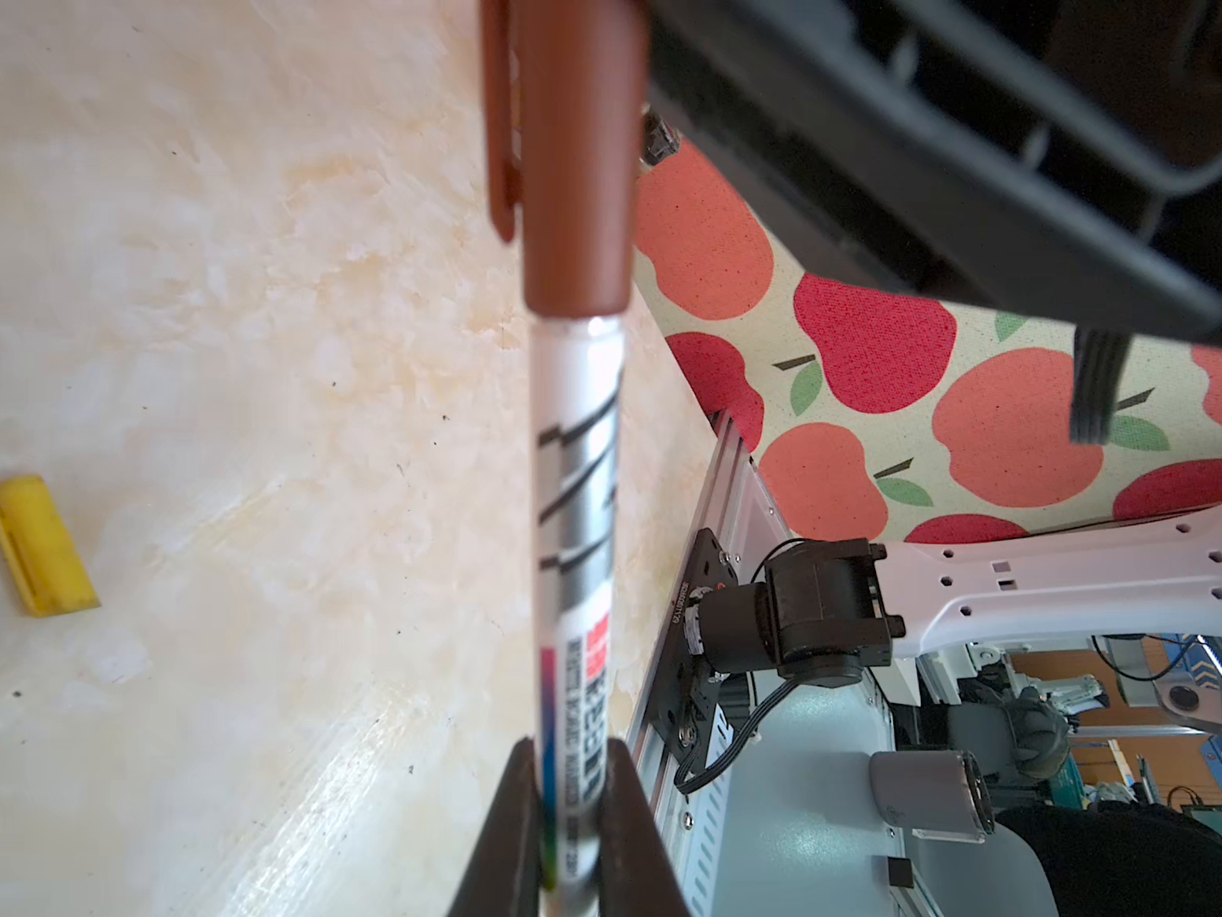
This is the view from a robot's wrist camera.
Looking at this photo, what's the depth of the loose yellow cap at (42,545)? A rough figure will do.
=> 16 cm.
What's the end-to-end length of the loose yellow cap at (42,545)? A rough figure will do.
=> 4 cm.
